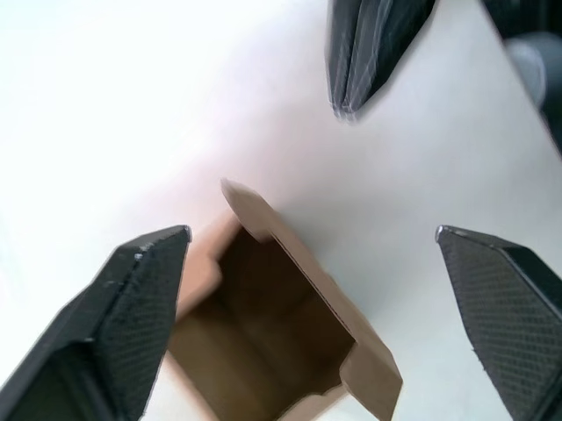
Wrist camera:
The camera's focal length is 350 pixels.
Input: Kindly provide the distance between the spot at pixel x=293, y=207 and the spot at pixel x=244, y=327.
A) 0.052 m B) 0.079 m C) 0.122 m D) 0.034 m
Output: B
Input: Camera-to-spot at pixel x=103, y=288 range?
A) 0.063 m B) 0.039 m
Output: A
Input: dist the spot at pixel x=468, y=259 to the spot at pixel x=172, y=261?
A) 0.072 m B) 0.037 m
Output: A
